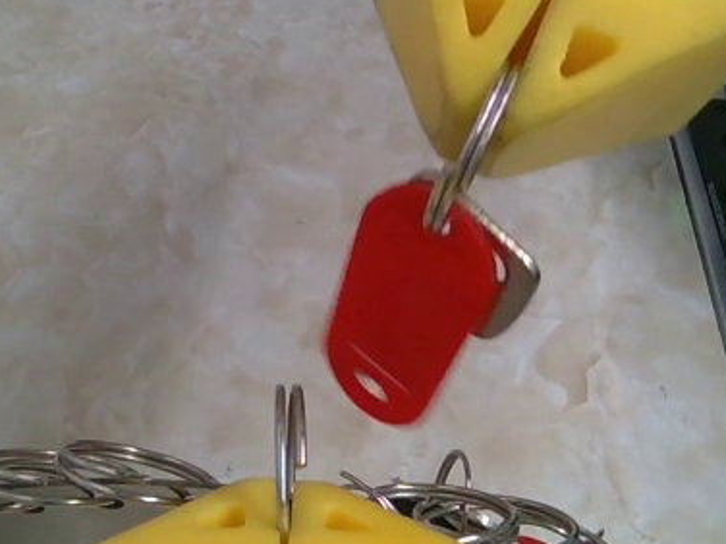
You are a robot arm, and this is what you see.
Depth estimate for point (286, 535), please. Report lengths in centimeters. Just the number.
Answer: 7.7
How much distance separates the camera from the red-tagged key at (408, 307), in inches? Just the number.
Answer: 4.2
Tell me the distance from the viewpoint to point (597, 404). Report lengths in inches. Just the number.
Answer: 13.7
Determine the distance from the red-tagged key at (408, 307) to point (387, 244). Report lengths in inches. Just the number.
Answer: 0.4
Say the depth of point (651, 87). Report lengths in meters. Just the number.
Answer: 0.092
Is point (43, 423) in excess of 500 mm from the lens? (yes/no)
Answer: no
